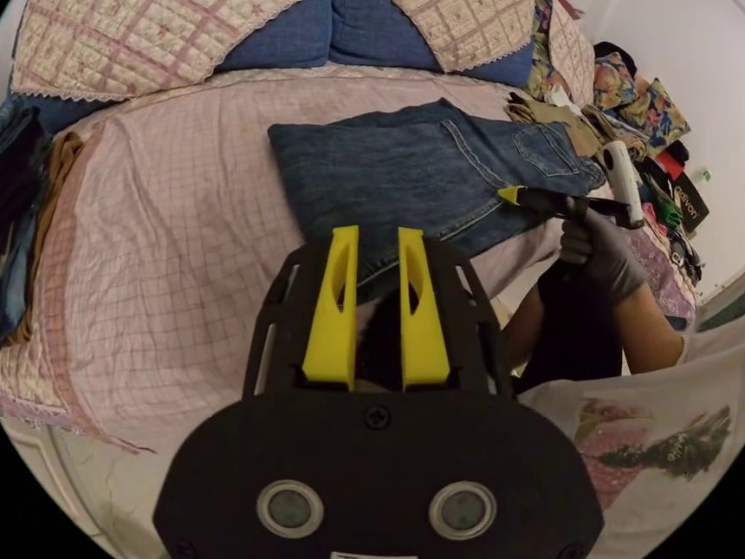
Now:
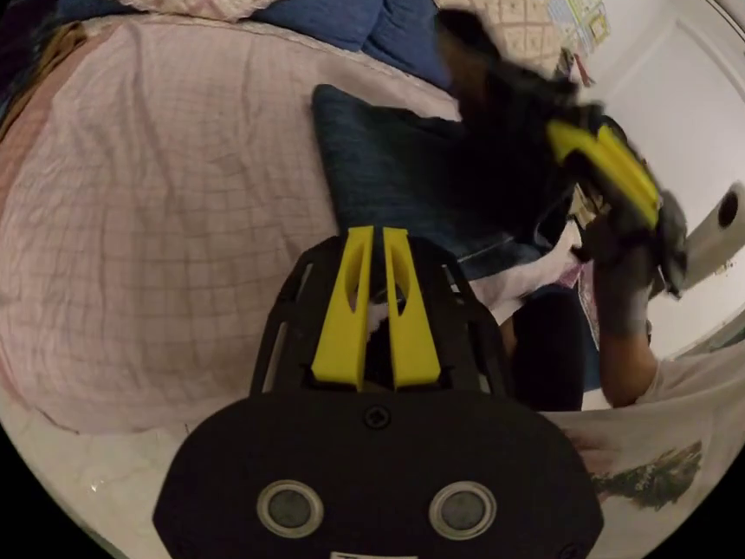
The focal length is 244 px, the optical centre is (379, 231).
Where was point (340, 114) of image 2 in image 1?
[301, 147]
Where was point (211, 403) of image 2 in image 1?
[233, 399]
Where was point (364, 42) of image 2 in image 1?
[329, 53]
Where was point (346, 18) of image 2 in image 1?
[300, 40]
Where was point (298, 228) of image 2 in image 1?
[276, 258]
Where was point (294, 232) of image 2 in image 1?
[272, 263]
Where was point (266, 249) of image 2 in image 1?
[253, 283]
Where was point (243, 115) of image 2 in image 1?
[223, 176]
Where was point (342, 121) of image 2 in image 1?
[303, 153]
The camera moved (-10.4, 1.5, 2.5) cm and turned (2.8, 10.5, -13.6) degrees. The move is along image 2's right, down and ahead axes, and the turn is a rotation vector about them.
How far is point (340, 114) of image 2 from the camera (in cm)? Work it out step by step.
Same point in image 1: (301, 147)
Lens distortion: too large to triangulate
Depth by eye ≈ 33.0 cm
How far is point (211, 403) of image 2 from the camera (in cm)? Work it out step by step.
Same point in image 1: (233, 399)
Lens distortion: too large to triangulate
Depth by eye ≈ 13.0 cm
